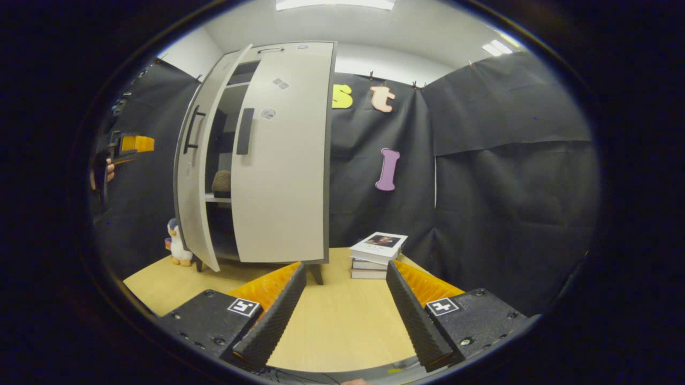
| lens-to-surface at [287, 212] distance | 45.1 cm. |
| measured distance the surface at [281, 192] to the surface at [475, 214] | 97.9 cm. |
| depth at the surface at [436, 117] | 94.7 cm. |
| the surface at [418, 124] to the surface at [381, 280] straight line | 111.4 cm. |
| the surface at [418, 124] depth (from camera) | 102.7 cm. |
